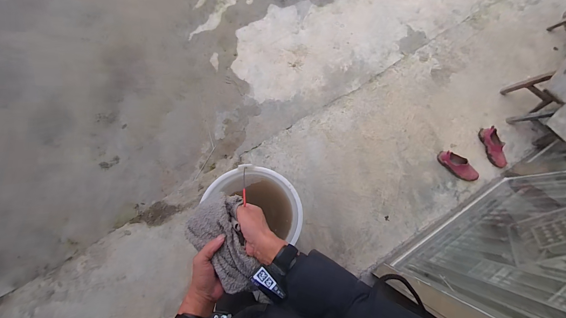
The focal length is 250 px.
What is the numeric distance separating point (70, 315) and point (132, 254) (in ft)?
1.223

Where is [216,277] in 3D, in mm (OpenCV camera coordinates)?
(-128, 227, 485)

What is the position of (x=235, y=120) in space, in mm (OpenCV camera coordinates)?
(-299, -240, 1583)

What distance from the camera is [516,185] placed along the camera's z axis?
4.396 ft

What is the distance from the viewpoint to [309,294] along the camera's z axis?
0.434 m

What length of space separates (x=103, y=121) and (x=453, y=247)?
6.443 feet

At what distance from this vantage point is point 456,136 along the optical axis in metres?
1.471

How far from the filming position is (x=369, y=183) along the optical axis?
141.3cm

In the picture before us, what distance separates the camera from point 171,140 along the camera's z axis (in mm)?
1520

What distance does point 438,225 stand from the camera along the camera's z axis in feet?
4.450

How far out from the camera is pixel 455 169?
56.07 inches

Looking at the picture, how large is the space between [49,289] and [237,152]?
111.2 cm

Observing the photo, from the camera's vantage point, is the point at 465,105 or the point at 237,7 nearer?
the point at 465,105

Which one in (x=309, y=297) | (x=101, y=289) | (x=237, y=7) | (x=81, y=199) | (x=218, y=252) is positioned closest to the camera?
(x=309, y=297)

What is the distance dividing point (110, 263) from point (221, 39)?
146.7 centimetres

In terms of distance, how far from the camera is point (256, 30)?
171.0cm

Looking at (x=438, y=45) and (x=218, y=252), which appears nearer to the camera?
(x=218, y=252)

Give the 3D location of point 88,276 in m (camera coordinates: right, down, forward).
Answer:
(-0.953, 0.575, 1.242)

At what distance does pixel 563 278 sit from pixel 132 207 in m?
1.772

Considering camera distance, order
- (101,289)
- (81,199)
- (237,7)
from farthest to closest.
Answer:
1. (237,7)
2. (81,199)
3. (101,289)

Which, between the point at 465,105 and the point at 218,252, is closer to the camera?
the point at 218,252

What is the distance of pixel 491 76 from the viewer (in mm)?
1561

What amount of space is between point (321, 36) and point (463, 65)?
910mm
